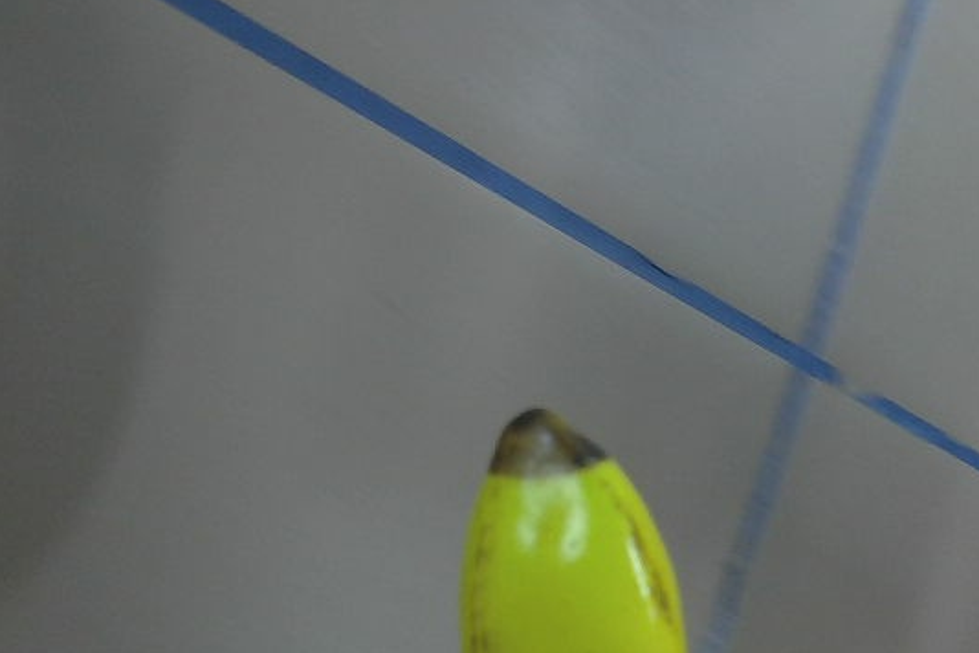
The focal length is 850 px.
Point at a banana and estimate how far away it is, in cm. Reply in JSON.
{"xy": [572, 620], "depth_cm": 11.6}
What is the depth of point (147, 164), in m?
0.278
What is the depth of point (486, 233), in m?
0.339
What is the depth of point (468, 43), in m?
0.329
